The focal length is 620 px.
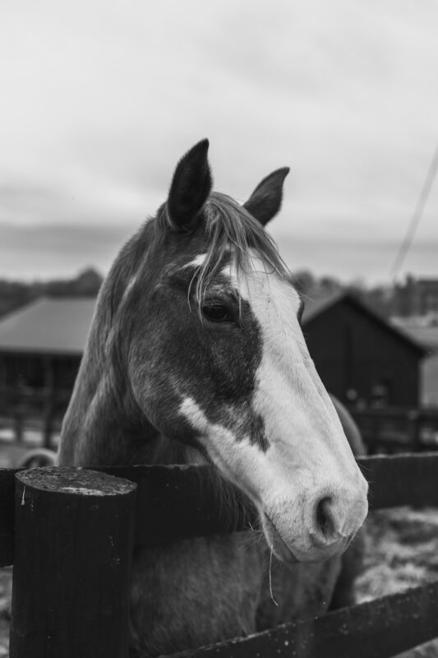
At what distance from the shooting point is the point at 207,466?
2.18 metres

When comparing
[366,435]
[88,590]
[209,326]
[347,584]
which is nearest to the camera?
[88,590]

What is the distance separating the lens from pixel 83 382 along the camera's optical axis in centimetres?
246

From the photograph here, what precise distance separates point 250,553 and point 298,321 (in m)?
1.10

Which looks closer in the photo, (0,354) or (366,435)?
(366,435)

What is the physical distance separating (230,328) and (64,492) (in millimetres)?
660

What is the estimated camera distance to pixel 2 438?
15312mm

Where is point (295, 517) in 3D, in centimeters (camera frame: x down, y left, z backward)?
(48, -19, -159)

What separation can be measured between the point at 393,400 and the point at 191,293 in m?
27.0

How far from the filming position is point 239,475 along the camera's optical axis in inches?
70.2

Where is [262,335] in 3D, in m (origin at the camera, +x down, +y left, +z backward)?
(0.02, -0.13, -1.81)

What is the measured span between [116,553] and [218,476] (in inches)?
25.4

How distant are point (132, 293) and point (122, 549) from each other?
0.90 meters

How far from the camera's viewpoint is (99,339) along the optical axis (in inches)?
94.3

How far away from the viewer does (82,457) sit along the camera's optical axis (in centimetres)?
231

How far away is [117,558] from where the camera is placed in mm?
1585

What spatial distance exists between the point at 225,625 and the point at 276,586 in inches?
21.3

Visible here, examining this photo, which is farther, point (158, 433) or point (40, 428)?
point (40, 428)

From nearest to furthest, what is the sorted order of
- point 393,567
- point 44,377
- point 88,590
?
point 88,590, point 393,567, point 44,377

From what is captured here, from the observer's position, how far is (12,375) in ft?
90.6

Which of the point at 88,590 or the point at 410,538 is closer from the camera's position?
the point at 88,590

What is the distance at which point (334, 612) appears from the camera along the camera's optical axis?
91.0 inches

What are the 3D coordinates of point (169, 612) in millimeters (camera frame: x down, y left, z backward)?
(1004, 175, -2209)
